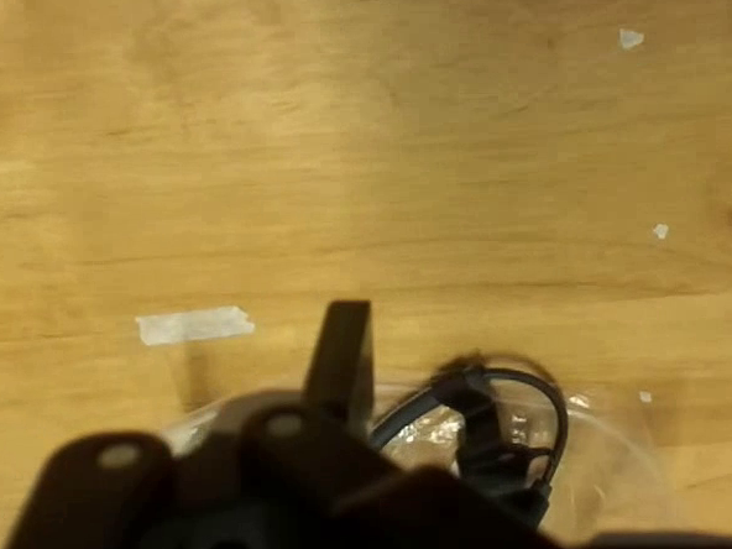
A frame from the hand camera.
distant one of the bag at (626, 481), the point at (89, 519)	the bag at (626, 481)
